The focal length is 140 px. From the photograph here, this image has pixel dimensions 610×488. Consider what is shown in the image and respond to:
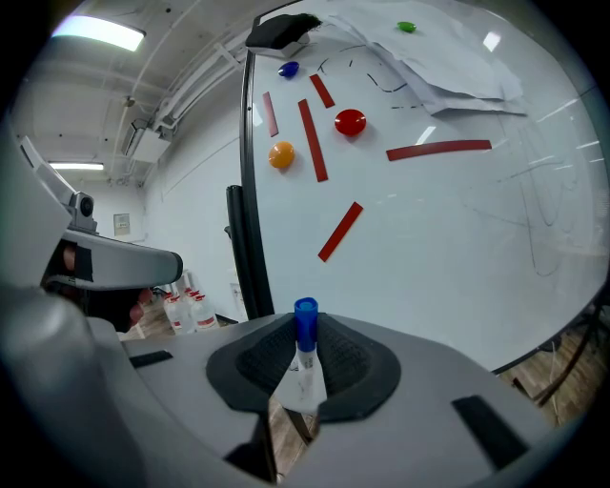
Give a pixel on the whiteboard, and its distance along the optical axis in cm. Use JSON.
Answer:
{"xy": [429, 258], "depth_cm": 10.8}

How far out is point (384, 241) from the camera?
12.1 cm

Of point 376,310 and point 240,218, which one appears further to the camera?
point 240,218

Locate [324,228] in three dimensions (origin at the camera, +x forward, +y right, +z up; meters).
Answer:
(0.138, 0.017, 0.015)

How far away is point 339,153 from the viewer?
123 mm

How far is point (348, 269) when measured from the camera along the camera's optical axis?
0.135 m

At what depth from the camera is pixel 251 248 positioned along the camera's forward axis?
16.8cm

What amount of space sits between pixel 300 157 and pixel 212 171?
1.872 meters

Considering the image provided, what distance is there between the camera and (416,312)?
115 millimetres

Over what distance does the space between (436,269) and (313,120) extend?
0.193m

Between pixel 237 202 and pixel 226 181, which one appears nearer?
pixel 237 202

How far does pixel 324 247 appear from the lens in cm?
14.0

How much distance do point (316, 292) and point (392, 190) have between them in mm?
124

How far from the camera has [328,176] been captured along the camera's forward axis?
0.130 metres

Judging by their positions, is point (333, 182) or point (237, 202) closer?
point (333, 182)

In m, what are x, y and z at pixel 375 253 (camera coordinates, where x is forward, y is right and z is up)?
(0.125, 0.063, -0.009)

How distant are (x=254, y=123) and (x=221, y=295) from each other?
6.395 ft

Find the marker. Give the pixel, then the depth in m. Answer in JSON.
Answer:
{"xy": [305, 355], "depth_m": 0.102}

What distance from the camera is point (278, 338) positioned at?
82mm
